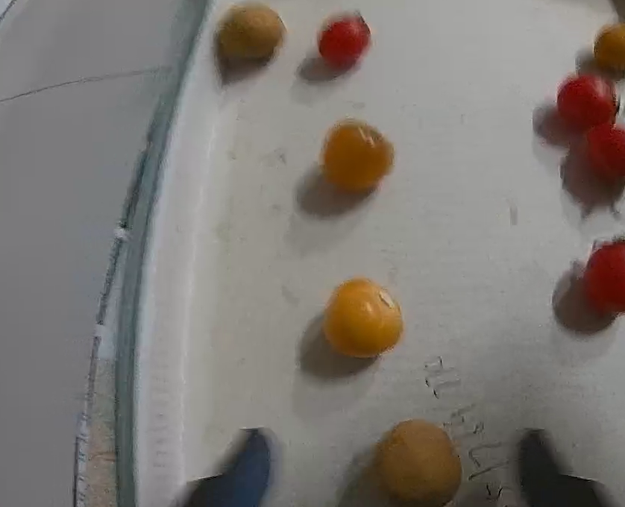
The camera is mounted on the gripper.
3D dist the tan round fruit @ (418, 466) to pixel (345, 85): 14 cm
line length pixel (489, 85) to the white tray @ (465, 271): 8 cm
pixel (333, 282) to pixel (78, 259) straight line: 87 cm
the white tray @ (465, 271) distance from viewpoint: 14 cm
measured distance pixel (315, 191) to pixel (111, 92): 104 cm
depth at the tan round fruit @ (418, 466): 10 cm
